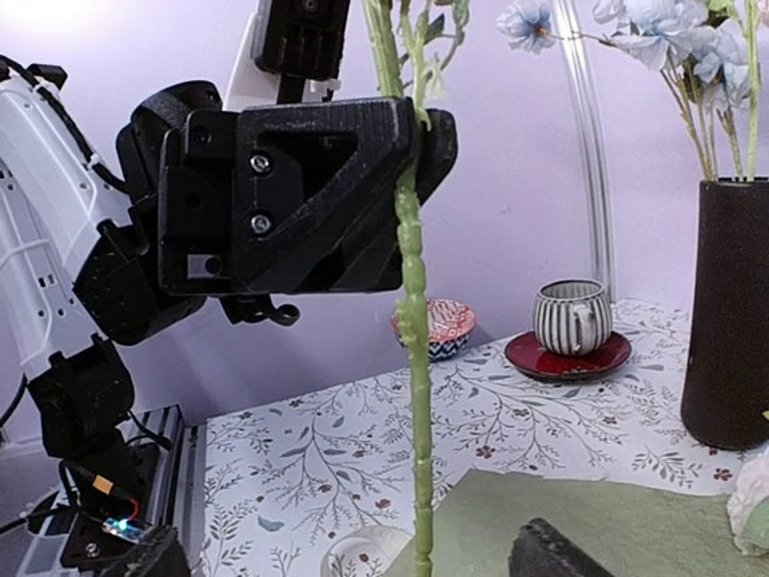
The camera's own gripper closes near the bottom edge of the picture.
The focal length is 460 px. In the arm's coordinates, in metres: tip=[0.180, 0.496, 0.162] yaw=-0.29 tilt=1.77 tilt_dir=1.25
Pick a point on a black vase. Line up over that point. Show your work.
Black vase: pixel (725, 393)
Where the gripper would land: below the image
Error right in the image: about 0.280 m
Error up in the image: about 0.166 m
Image right, in the arm's axes = (cos(yaw), sin(yaw)) = (cos(-0.29), sin(-0.29)) = (0.958, -0.286)
Image up, in the arm's axes = (-sin(yaw), cos(yaw)) = (0.286, 0.958)
Move = error right * image right + error up * image up = 0.280 * (0.958, -0.286) + 0.166 * (0.286, 0.958) = (0.316, 0.079) m
Goal = tip + move = (0.180, 0.496) + (0.316, 0.079) = (0.496, 0.575) m
Distance to move = sqrt(0.316^2 + 0.079^2) = 0.326 m
Lined up to begin with (within 0.02 m)? 0.326 >= 0.02, so no
